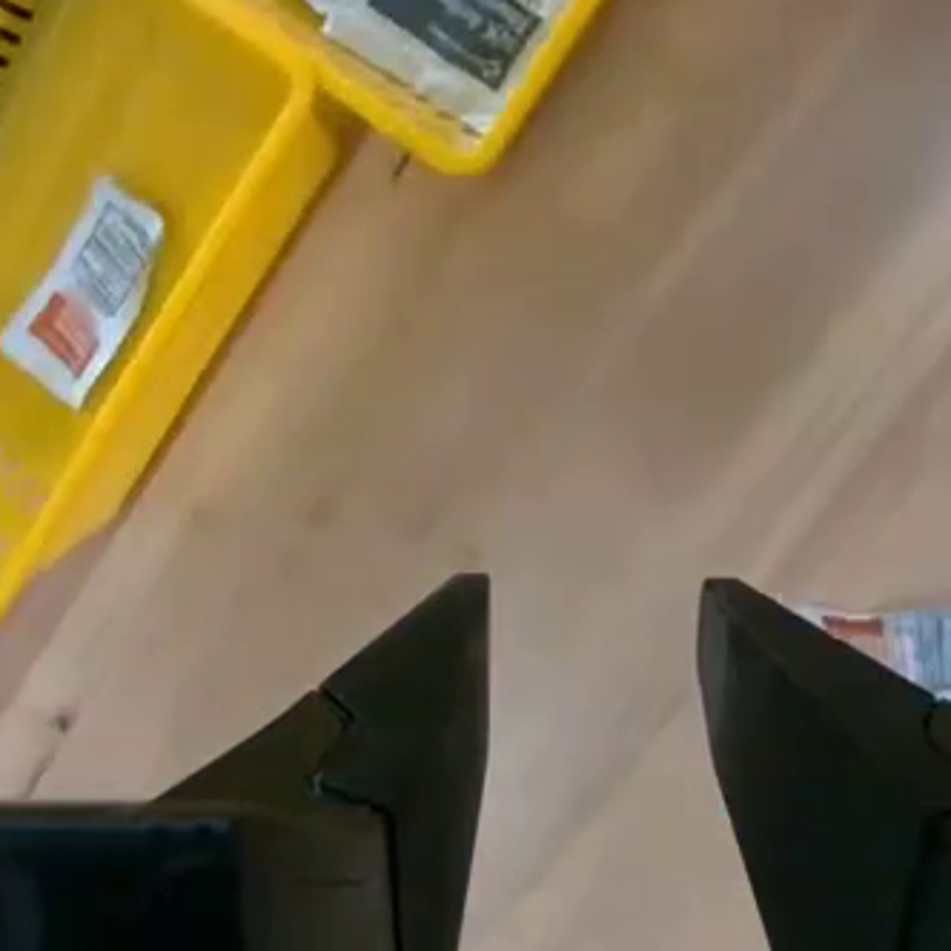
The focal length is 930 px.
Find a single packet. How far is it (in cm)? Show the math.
Location: (78, 290)
Edge pixels: (38, 378), (145, 205)
Apparent span = sqrt((145 - 38)^2 + (378 - 205)^2) = 203 px
Actual span: about 5.9 cm
Depth = focal length * actual span / apparent span = 930 * 5.9 / 203 = 27.0 cm
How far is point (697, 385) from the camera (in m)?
0.238
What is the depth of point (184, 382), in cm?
24.9
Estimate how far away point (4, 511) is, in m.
0.251
